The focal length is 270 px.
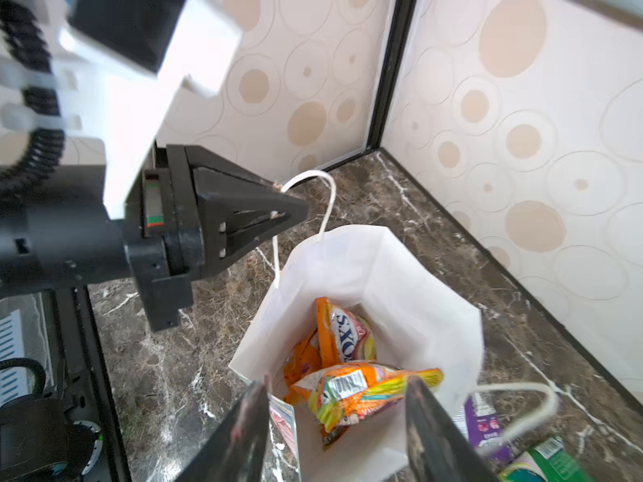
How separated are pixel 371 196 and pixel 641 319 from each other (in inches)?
20.51

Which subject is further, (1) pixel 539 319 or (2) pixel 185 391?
(1) pixel 539 319

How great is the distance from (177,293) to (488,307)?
567 mm

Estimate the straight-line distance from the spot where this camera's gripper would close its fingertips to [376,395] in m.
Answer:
0.18

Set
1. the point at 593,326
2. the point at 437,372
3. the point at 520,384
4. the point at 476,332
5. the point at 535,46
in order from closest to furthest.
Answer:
the point at 476,332 < the point at 437,372 < the point at 535,46 < the point at 520,384 < the point at 593,326

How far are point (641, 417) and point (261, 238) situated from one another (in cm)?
69.6

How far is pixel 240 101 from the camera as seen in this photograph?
1.661 feet

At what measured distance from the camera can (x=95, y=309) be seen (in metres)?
0.49

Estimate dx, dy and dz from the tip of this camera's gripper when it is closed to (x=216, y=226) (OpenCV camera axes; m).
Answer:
(-0.062, -0.057, 0.060)

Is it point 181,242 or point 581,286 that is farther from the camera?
point 581,286

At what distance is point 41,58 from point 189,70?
45 mm

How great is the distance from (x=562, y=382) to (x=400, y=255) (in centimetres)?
44.7

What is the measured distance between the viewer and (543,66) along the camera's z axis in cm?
39.5

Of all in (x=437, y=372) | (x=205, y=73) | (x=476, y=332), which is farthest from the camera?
(x=437, y=372)

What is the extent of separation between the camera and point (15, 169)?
0.372 feet

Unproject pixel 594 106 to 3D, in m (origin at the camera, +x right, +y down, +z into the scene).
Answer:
(0.393, -0.181, 0.364)

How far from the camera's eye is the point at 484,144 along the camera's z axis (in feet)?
1.72

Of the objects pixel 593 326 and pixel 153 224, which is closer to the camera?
pixel 153 224

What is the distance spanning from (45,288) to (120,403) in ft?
1.30

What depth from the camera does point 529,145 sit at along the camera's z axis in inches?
18.01

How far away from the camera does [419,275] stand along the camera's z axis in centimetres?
26.6

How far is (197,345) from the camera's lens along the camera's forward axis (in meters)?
0.47

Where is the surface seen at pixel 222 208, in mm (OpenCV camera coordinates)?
(-53, -17, 148)

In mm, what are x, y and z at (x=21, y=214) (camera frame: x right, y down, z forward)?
(-128, -11, 123)

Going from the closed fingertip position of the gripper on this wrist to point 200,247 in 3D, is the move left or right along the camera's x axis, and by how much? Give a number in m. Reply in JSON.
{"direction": "left", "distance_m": 0.059}

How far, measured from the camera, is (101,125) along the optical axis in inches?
4.35

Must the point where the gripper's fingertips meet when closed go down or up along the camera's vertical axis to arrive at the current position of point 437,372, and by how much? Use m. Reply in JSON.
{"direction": "down", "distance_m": 0.071}
